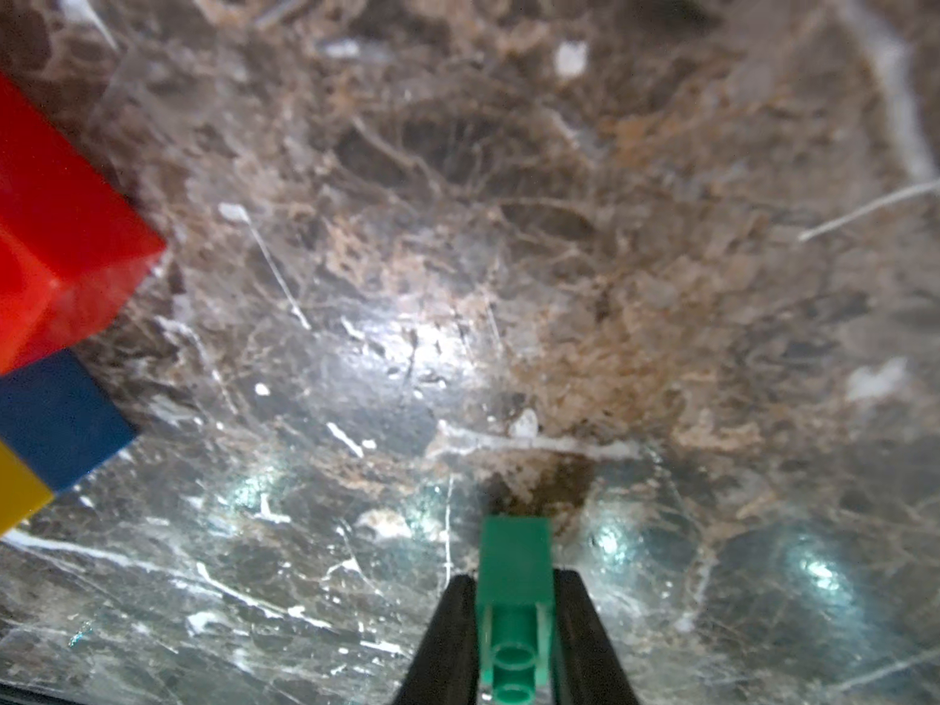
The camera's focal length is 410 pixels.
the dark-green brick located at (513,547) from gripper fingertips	0.6 in.
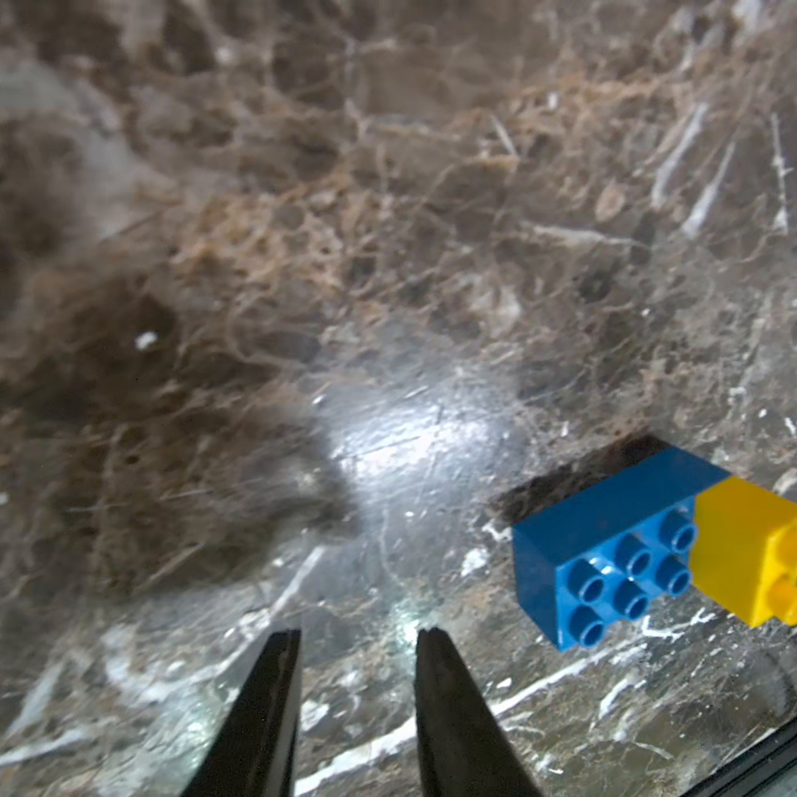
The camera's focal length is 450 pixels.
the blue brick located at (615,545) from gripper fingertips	3.0 in.
